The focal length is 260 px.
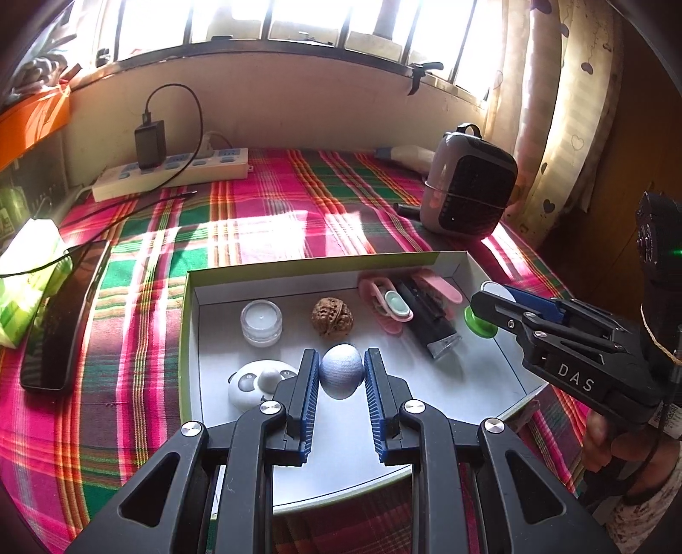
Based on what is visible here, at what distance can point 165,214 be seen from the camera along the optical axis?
24.5 cm

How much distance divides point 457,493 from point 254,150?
509mm

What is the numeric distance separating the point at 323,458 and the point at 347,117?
0.53m

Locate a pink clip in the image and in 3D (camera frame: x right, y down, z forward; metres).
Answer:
(382,306), at (0.030, 0.012, 0.188)

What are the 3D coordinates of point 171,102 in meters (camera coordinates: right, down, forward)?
(-0.284, -0.313, 0.287)

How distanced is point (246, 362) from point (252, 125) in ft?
1.38

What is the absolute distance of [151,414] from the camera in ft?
0.38

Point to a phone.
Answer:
[64,315]

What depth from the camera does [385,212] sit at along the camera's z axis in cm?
31.7

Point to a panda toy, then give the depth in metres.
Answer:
(251, 384), 0.125 metres

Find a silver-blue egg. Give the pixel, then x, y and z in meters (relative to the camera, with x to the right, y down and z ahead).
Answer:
(341, 370), at (0.000, 0.034, 0.107)

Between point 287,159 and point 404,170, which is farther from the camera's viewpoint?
point 404,170

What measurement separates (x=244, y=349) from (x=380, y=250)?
16.6 cm

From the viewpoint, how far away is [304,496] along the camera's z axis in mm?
106

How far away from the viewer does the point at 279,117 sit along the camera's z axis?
0.39 m

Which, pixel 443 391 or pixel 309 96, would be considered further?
pixel 309 96

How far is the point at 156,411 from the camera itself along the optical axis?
117 mm

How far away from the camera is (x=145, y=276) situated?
181 mm

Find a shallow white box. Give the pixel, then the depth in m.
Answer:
[192,307], 0.150 m

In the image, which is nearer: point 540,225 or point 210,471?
point 210,471

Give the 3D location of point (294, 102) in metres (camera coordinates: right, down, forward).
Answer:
(-0.083, -0.335, 0.379)

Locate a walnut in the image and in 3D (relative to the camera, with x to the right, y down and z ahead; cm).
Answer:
(331, 317), at (-0.6, 1.7, 16.4)

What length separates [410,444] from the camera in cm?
6.5
